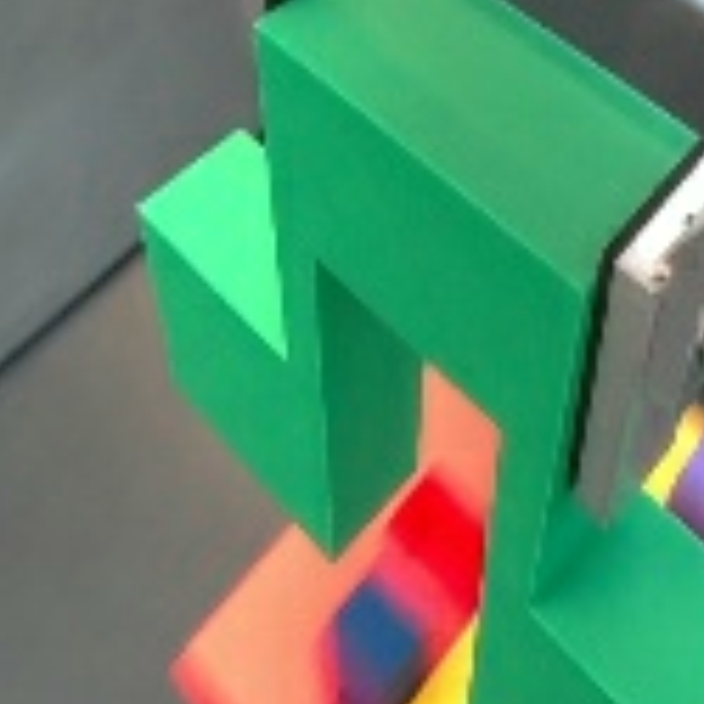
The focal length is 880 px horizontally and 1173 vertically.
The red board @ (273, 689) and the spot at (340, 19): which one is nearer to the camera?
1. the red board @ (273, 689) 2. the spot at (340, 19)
2. the spot at (340, 19)
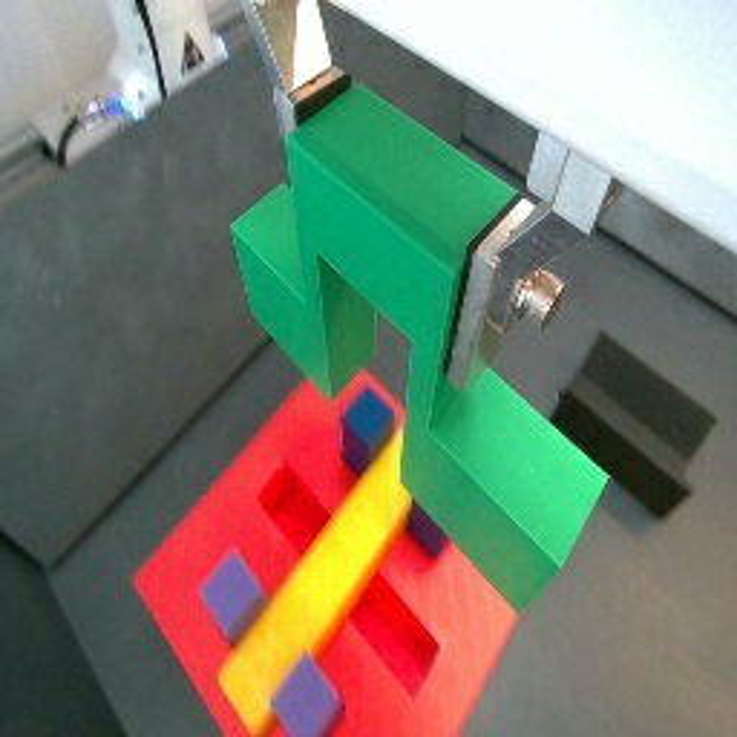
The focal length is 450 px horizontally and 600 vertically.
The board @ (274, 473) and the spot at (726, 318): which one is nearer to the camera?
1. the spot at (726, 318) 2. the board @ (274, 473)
2. the board @ (274, 473)
